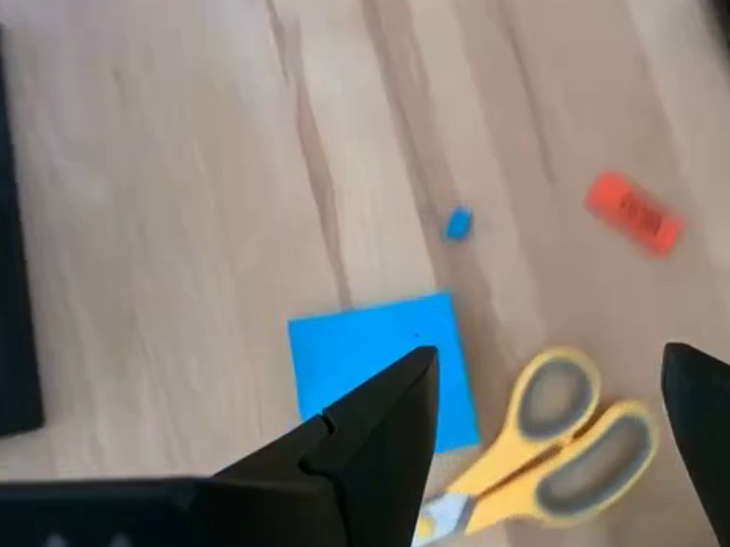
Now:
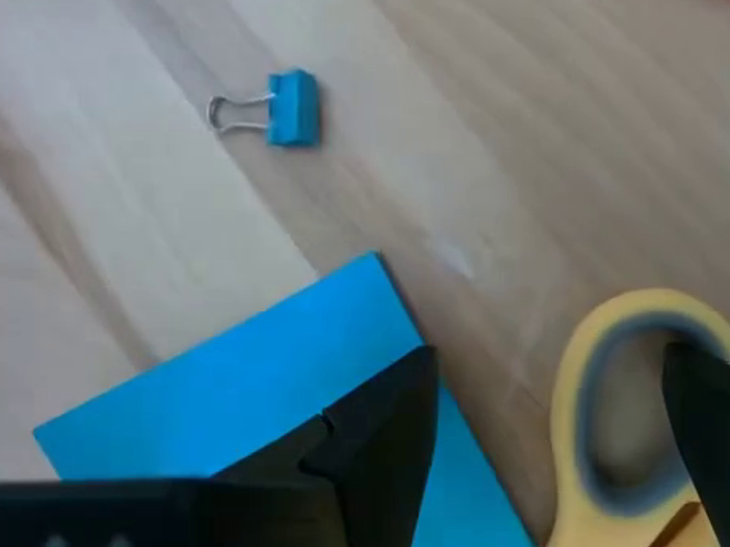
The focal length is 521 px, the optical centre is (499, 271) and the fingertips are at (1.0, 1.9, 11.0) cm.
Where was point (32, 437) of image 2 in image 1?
[286, 323]
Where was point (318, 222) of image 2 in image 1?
[447, 272]
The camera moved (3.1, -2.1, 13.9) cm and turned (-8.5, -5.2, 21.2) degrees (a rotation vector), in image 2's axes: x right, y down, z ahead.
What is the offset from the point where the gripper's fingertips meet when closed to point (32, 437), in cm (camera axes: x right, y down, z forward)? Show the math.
In image 1: (286, 323)
Lens distortion: small
With the camera's turn undone = (286, 323) rotated by (8.5, 5.2, -21.2) degrees = (358, 309)
Parallax in x = 358 - 32 = 326 px
Pixels from centre = 358 - 499 = -141 px
Depth = (focal length * move right - pixels from centre * move ahead) / parallax = (521 * 3.1 - (-141) * 13.9) / 326 = (1615.1 - (-1959.9)) / 326 = 3575 / 326 = 11.0 cm
Right of the camera = (x - centre x) * depth / focal length = (32 - 499) * 11.0 / 521 = -9.9 cm
Down from the camera = (y - centre y) * depth / focal length = (437 - 271) * 11.0 / 521 = 3.5 cm
Offset = (right, down, depth) - fingertips = (-9.9, 3.5, 11.0) - (1.0, 1.9, 11.0) = (-10.9, 1.6, 0.0) cm
Would the fingertips close on that exact spot? no
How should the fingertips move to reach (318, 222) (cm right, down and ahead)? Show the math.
In image 1: (447, 272)
Lens distortion: small
With the camera's turn undone = (447, 272) rotated by (8.5, 5.2, -21.2) degrees = (483, 206)
Parallax in x = 483 - 318 = 165 px
Pixels from centre = 483 - 499 = -16 px
Depth = (focal length * move right - pixels from centre * move ahead) / parallax = (521 * 3.1 - (-16) * 13.9) / 165 = (1615.1 - (-222.4)) / 165 = 1837.5 / 165 = 11.1 cm
Right of the camera = (x - centre x) * depth / focal length = (318 - 499) * 11.1 / 521 = -3.9 cm
Down from the camera = (y - centre y) * depth / focal length = (222 - 271) * 11.1 / 521 = -1.0 cm
Offset = (right, down, depth) - fingertips = (-3.9, -1.0, 11.1) - (1.0, 1.9, 11.0) = (-4.9, -2.9, 0.1) cm
Would the fingertips close on that exact spot? no
